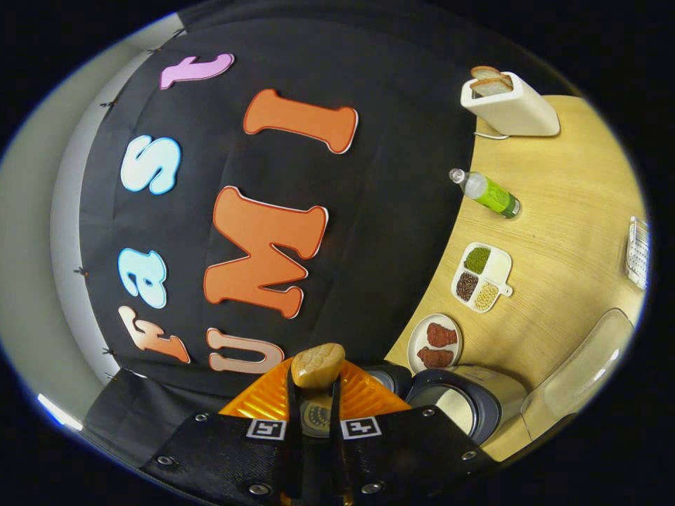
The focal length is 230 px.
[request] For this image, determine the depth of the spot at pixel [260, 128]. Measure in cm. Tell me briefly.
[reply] 48.9 cm from the camera.
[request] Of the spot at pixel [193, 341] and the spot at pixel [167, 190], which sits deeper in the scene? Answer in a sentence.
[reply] The spot at pixel [193, 341] is further away.
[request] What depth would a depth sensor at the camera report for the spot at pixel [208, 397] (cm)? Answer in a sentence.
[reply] Its depth is about 75.4 cm.
